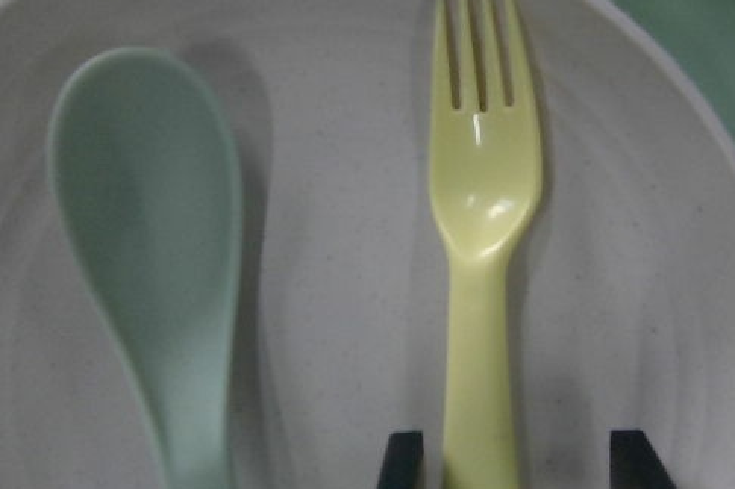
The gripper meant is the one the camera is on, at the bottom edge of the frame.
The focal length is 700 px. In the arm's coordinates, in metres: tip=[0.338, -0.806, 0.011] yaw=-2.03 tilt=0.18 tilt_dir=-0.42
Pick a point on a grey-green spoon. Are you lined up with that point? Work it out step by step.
Grey-green spoon: at (152, 189)
Where the gripper would land: (516, 473)
Gap right in the image ~ -0.083 m
Gap up in the image ~ 0.066 m
Image right, in the arm's axes = (cos(yaw), sin(yaw)) = (cos(-2.03), sin(-2.03)) = (-0.443, -0.896)
Image up, in the arm's axes = (-sin(yaw), cos(yaw)) = (0.896, -0.443)
Move = gap right * image right + gap up * image up = -0.083 * (-0.443, -0.896) + 0.066 * (0.896, -0.443) = (0.096, 0.045) m
Target = tip + move = (0.338, -0.806) + (0.096, 0.045) = (0.434, -0.761) m
Distance to move = sqrt(0.096**2 + 0.045**2) = 0.106 m
Lined up (within 0.02 m)? 0.106 >= 0.02, so no
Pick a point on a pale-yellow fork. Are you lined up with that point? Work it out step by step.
Pale-yellow fork: at (482, 205)
Where the gripper would land: (516, 473)
Gap right in the image ~ -0.006 m
Gap up in the image ~ 0.061 m
Image right, in the arm's axes = (cos(yaw), sin(yaw)) = (cos(-2.03), sin(-2.03)) = (-0.443, -0.896)
Image up, in the arm's axes = (-sin(yaw), cos(yaw)) = (0.896, -0.443)
Move = gap right * image right + gap up * image up = -0.006 * (-0.443, -0.896) + 0.061 * (0.896, -0.443) = (0.057, -0.022) m
Target = tip + move = (0.338, -0.806) + (0.057, -0.022) = (0.395, -0.828) m
Distance to move = sqrt(0.057**2 + (-0.022)**2) = 0.061 m
Lined up (within 0.02 m)? 0.061 >= 0.02, so no
